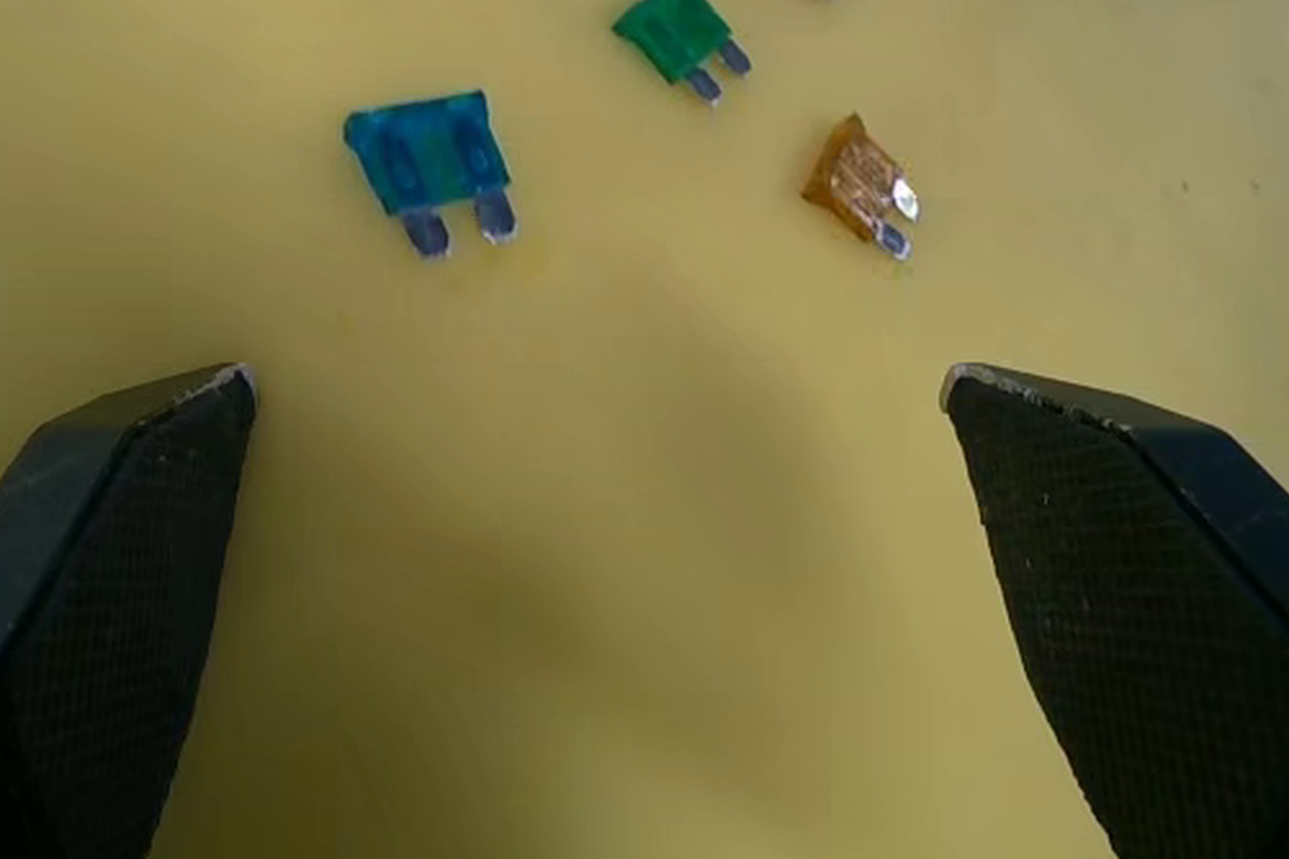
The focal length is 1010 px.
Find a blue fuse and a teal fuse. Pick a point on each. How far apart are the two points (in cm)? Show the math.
Blue fuse: at (430, 153), depth ≈ 12.2 cm
Teal fuse: at (675, 27), depth ≈ 15.3 cm
Offset in the image plane ≈ 4.2 cm
Depth offset = 15.3 - 12.2 = 3.1 cm
Straight-line distance = √(offset in the image plane² + depth offset²) = √(4.2² + 3.1²) = 5.2 cm
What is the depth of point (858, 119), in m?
0.16
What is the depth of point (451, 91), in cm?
13.3
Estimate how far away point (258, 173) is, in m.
0.12
